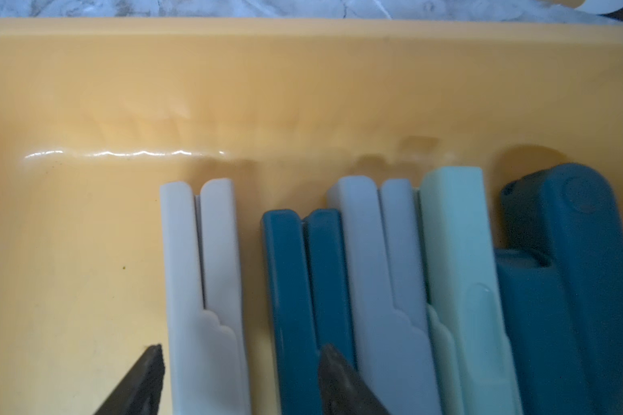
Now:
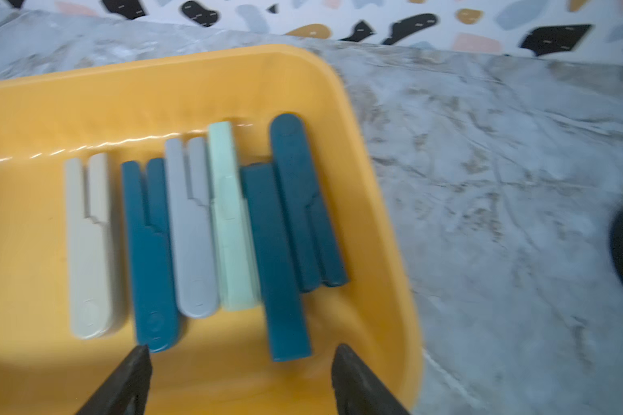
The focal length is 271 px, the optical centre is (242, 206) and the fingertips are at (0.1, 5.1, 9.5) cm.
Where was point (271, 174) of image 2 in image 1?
[560, 293]
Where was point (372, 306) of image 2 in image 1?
out of view
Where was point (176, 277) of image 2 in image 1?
out of view
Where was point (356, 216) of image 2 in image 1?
out of view
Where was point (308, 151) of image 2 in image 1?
out of view
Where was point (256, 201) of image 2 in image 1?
[531, 345]
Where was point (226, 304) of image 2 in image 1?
out of view
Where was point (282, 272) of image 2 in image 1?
out of view
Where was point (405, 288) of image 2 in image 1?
out of view
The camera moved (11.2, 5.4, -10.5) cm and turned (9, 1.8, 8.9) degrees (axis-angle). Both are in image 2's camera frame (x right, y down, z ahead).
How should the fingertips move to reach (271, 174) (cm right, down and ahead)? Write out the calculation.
Same point in image 1: (560, 293)
Lens distortion: small
With the camera's turn undone = (560, 293) rotated by (-9, -1.8, -8.9) degrees = (568, 286)
Shift in x = 568 - 271 = 297 px
Pixels from centre = 568 - 242 = 326 px
Depth = (focal length * move right - pixels from centre * move ahead) / shift = (271 * 11.2 - 326 * (-10.5)) / 297 = (3035.2 - (-3423)) / 297 = 6458.2 / 297 = 21.7 cm
Right of the camera ~ 2.3 cm
Down from the camera ~ -2.4 cm
Offset = (right, down, depth) - fingertips = (2.3, -2.4, 21.7) - (0.1, 5.1, 9.5) = (2.2, -7.5, 12.2) cm
Would closing now pinch that exact spot? no
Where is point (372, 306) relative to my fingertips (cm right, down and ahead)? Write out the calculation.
Same point in image 1: out of view, so can't triangulate
Depth by eye ~ 17.5 cm
Right of the camera ~ 8.4 cm
Down from the camera ~ 6.0 cm
Offset = (right, down, depth) - fingertips = (8.4, 6.0, 17.5) - (0.1, 5.1, 9.5) = (8.3, 0.9, 8.0) cm
Would closing now pinch that exact spot? no
